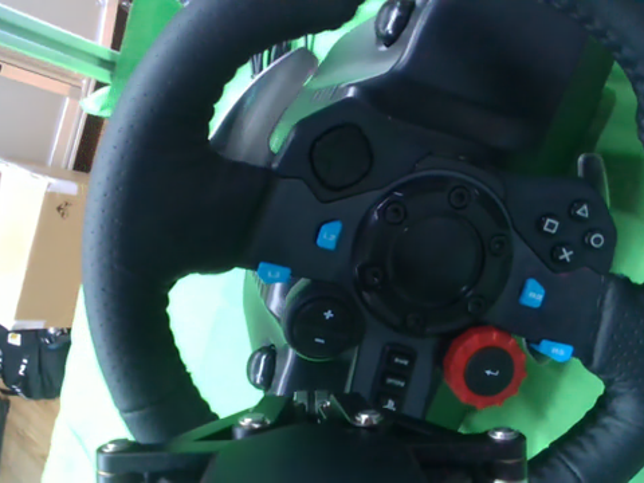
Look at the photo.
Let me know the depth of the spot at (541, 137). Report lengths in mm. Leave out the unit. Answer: 318
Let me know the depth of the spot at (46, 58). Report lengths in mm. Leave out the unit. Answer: 512
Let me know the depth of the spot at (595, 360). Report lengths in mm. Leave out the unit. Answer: 272
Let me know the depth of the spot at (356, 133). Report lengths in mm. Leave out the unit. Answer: 243
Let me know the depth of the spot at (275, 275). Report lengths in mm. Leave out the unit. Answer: 242
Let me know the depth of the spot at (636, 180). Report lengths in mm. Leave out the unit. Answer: 361
